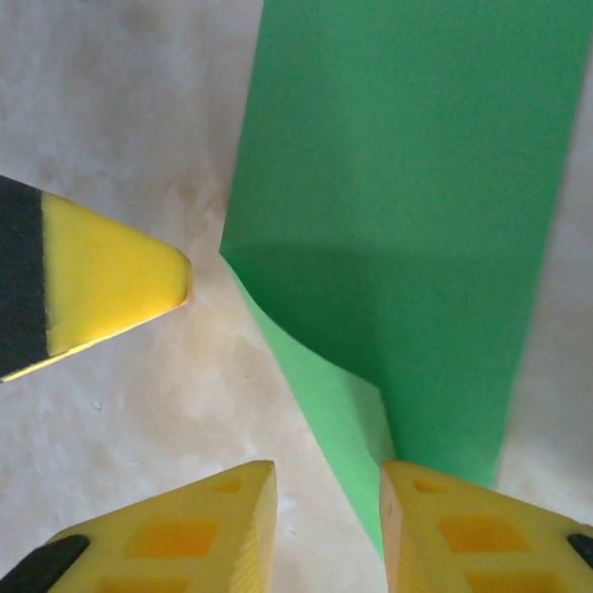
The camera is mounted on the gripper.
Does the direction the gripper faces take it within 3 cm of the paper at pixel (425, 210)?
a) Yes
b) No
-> b)
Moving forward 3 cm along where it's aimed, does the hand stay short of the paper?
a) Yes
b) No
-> a)
